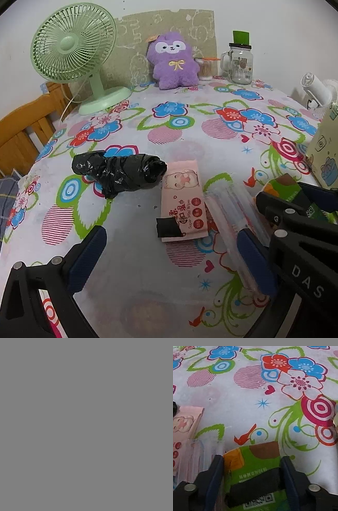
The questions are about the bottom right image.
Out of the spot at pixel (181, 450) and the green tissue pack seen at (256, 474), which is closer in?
The green tissue pack seen at (256, 474).
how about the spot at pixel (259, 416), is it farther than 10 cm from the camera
Yes.
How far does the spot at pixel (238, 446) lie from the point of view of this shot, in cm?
Around 15.0 cm.
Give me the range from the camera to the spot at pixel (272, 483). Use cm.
Around 10.0 cm.
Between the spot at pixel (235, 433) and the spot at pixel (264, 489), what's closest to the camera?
The spot at pixel (264, 489).
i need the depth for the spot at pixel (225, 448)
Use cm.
Around 14.9 cm.
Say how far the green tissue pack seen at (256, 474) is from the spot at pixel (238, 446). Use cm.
Around 5.1 cm.
